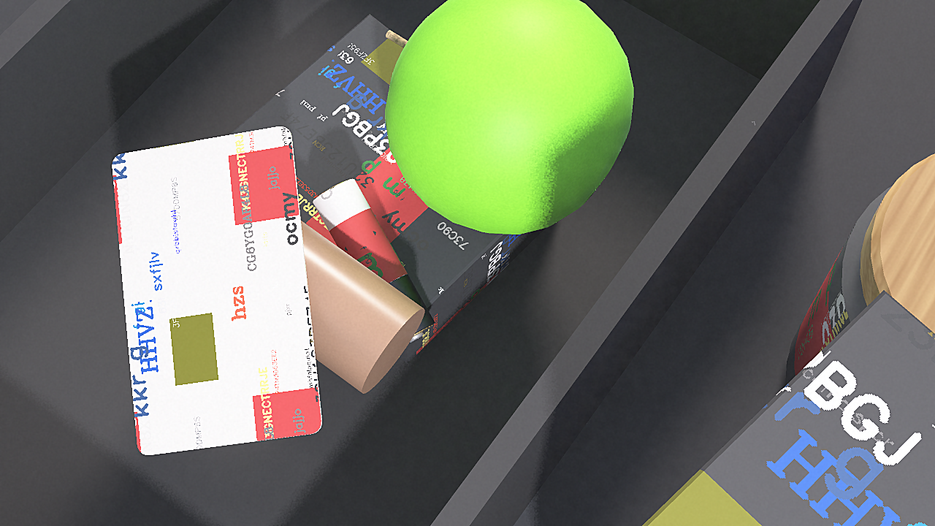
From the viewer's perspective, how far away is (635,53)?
0.548m

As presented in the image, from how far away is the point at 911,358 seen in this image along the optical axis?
0.941 feet

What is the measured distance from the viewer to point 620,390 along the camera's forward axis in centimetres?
49.4

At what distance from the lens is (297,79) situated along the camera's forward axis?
1.652 ft

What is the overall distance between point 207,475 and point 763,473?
0.788 feet

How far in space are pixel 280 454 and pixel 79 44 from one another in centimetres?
14.3

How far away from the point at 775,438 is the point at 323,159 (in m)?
0.244

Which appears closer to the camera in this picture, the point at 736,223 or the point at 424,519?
the point at 424,519

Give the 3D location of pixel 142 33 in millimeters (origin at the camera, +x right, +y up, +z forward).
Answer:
(-108, 76, 511)

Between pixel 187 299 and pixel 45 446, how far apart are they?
0.085 meters

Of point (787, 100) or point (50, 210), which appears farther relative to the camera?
point (50, 210)

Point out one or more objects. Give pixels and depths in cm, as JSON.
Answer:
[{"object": "card", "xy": [216, 292], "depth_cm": 42.8}]

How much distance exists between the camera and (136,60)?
1.698 ft

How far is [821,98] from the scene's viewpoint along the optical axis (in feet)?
1.789

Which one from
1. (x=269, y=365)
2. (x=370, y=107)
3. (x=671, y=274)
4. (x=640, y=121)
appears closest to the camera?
(x=269, y=365)

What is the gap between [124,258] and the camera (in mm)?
435

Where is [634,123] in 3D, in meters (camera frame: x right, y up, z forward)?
(0.058, 0.048, 0.535)

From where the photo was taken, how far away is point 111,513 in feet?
1.535
